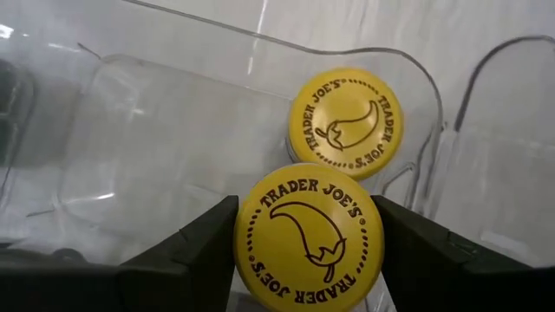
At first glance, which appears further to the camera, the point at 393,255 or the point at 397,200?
the point at 397,200

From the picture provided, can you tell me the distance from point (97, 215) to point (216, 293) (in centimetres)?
20.9

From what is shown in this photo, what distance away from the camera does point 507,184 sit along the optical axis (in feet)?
0.75

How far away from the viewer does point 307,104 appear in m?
0.12

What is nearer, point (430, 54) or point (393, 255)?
point (393, 255)

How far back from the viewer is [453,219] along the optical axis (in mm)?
230

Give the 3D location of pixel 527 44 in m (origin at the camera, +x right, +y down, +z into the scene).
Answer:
(0.206, -0.095, 0.231)

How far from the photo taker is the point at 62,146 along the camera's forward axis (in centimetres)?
23.6

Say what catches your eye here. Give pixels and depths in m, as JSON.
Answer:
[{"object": "yellow-lidded jar", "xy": [310, 238], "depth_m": 0.086}]

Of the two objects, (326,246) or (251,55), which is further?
(251,55)

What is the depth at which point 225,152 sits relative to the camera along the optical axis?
23.3 cm

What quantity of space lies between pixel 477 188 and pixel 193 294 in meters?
0.25

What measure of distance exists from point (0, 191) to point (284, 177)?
0.28 metres

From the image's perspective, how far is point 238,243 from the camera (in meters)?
0.09

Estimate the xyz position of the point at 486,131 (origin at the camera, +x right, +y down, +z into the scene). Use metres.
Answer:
(0.171, -0.023, 0.231)

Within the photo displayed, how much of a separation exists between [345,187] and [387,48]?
0.620 ft

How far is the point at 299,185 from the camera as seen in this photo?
89 mm

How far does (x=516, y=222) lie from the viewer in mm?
229
